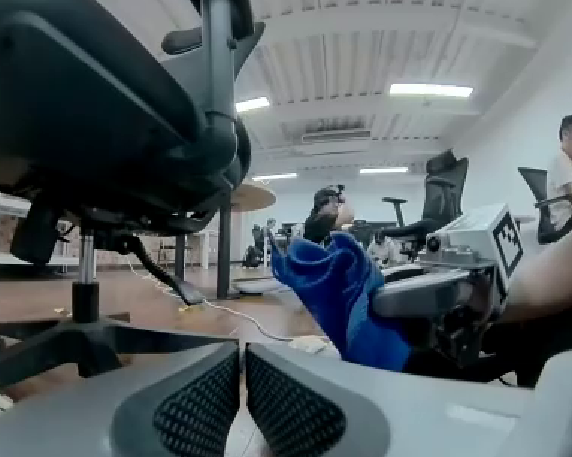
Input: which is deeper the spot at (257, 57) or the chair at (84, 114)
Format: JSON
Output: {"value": "spot at (257, 57)"}
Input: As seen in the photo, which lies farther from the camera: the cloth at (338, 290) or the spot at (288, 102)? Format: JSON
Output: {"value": "spot at (288, 102)"}
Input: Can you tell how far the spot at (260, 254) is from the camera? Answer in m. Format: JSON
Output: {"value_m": 5.52}
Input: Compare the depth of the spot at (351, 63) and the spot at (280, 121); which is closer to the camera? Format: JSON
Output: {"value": "spot at (351, 63)"}
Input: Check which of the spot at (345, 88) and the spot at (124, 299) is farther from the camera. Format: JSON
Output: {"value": "spot at (345, 88)"}
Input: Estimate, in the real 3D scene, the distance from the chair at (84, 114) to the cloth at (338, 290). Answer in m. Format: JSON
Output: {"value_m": 0.28}
